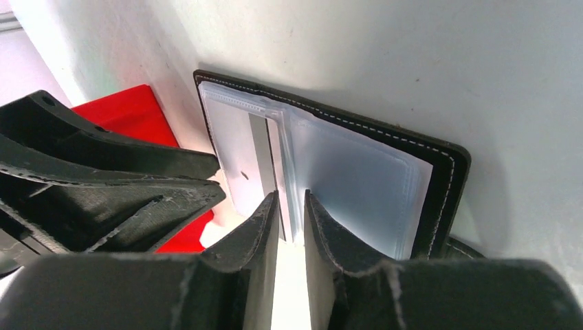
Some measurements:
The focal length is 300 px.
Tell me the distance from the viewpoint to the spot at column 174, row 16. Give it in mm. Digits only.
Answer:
178
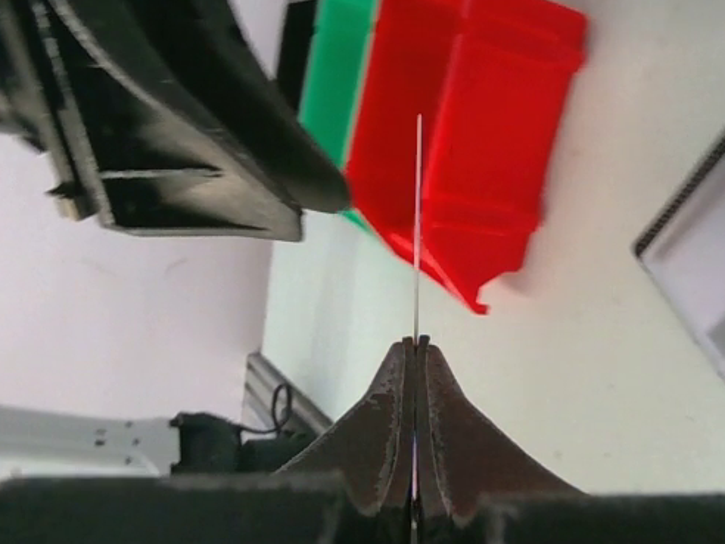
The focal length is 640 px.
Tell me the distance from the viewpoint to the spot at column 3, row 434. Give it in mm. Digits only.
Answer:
495
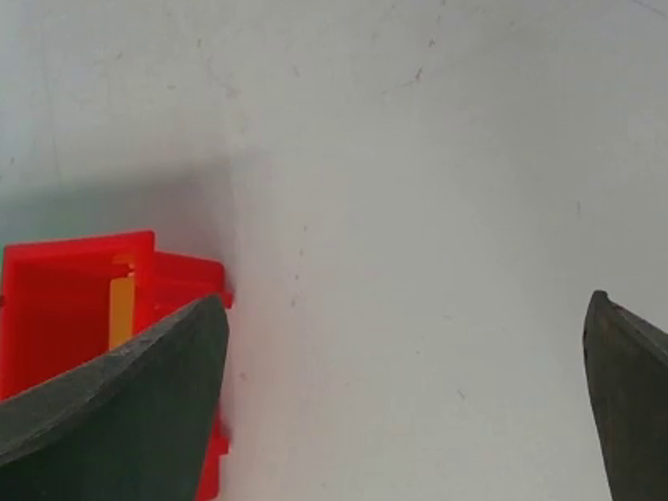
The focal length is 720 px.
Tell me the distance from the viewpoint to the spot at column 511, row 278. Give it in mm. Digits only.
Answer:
375
